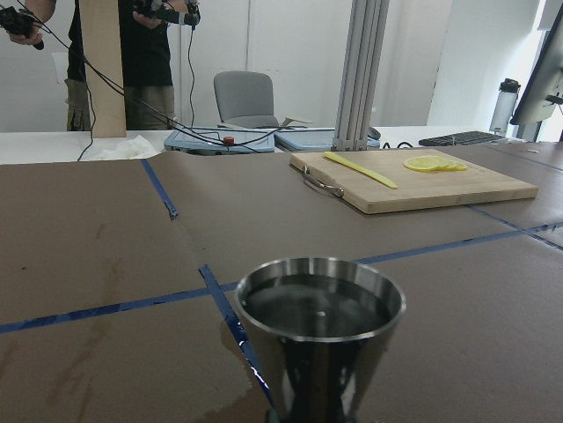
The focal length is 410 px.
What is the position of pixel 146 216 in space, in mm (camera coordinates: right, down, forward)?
(-156, 3, 470)

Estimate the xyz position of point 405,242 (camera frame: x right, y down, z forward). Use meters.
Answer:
(0.138, 0.032, 0.460)

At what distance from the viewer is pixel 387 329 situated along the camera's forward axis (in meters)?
0.169

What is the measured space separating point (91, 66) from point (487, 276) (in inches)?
43.75

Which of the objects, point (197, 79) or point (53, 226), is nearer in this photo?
point (53, 226)

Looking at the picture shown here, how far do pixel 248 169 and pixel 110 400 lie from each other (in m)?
0.470

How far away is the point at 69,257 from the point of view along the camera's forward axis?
0.374m

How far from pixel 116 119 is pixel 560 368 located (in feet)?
3.903

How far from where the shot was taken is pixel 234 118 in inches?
89.58

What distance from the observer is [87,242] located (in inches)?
15.84

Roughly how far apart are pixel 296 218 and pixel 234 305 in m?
0.192

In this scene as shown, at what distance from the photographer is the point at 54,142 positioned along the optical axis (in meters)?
1.102

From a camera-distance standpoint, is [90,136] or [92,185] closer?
[92,185]

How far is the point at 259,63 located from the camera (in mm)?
2654

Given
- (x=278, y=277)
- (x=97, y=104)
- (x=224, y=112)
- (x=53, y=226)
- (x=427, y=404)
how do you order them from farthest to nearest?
(x=224, y=112), (x=97, y=104), (x=53, y=226), (x=427, y=404), (x=278, y=277)

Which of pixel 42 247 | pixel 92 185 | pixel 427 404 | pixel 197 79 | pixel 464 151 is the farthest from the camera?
pixel 197 79

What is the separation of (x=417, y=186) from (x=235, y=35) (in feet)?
7.347

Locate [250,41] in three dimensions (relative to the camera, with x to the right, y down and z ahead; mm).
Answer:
(-199, -1076, 2563)

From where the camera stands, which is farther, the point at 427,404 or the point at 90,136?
the point at 90,136

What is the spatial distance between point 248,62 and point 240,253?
242.9cm

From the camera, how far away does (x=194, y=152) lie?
3.564ft

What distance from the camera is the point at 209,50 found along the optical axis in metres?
2.485

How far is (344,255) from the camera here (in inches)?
16.59
